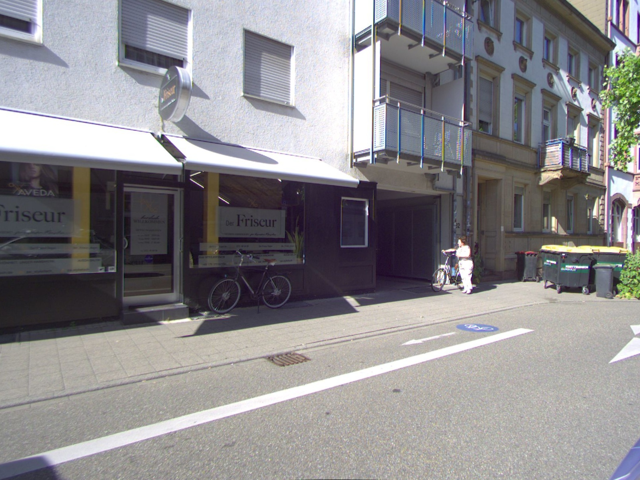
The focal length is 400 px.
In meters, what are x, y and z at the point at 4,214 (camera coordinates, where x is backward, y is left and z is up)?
(-6.04, 4.61, 0.36)

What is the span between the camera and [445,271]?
10.8 metres

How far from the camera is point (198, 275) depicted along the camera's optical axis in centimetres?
761

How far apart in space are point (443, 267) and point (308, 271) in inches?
158

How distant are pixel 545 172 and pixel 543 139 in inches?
54.8

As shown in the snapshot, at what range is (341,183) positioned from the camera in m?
7.75

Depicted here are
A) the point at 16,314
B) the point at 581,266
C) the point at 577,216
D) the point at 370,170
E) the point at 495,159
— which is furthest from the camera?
the point at 577,216

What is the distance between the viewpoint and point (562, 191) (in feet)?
54.0

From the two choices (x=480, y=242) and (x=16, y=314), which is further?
(x=480, y=242)

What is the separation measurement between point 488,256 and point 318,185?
819 cm

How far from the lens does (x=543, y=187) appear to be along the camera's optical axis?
50.7 ft

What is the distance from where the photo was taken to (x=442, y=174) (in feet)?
38.9

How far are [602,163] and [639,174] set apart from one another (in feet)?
16.6

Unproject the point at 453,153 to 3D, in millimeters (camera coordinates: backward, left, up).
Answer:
(-10102, -3466, 2165)

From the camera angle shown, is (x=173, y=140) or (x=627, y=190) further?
(x=627, y=190)

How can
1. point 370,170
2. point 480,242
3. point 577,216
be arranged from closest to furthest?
point 370,170, point 480,242, point 577,216

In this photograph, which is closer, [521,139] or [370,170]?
[370,170]

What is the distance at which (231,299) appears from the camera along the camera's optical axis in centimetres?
788

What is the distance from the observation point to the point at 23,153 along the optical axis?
4.60 m

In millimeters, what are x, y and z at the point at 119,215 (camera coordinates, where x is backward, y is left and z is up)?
(-6865, 3384, 402)

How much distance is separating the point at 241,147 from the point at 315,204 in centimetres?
215

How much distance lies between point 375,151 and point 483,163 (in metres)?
5.79

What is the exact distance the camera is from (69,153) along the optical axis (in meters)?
4.83
